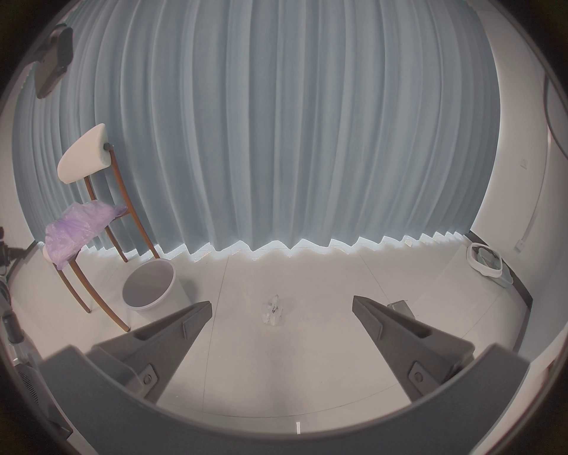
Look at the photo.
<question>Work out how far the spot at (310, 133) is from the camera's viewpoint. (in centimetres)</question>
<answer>59.5 centimetres</answer>
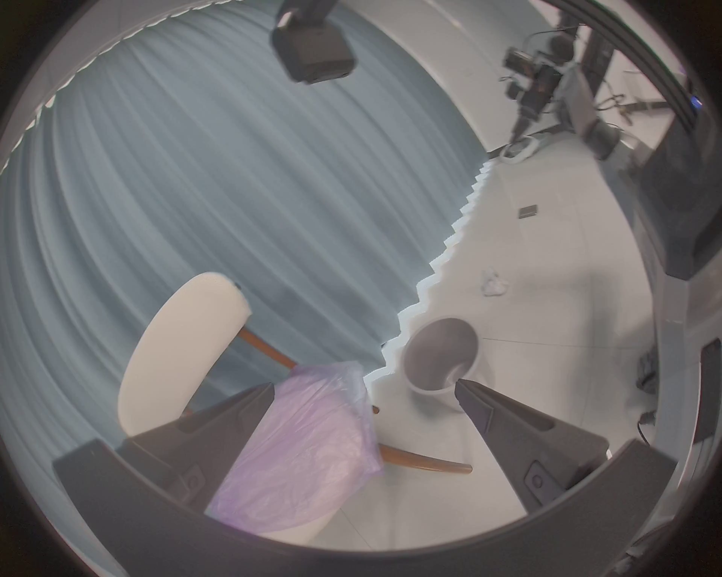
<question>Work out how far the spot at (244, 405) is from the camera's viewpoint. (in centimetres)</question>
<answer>6.2 centimetres</answer>
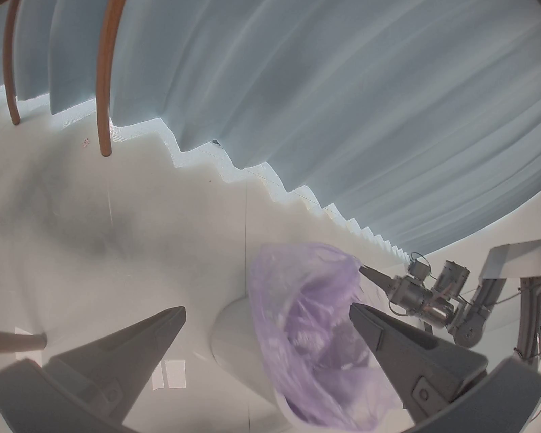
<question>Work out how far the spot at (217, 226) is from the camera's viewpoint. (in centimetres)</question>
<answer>44.0 centimetres</answer>
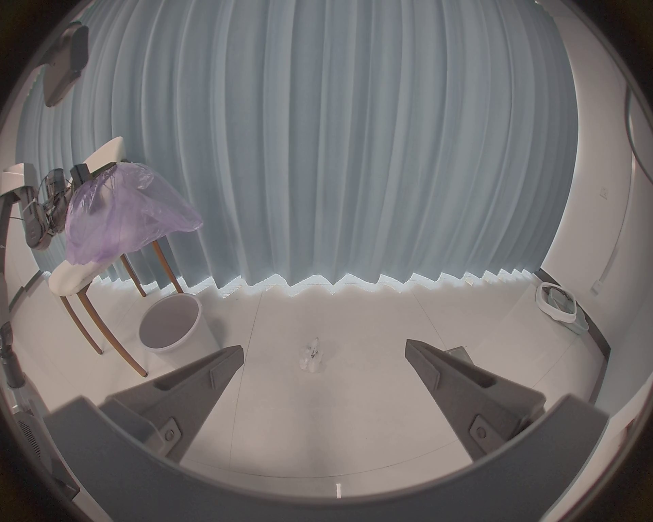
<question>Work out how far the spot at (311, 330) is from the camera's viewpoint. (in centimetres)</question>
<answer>68.9 centimetres</answer>
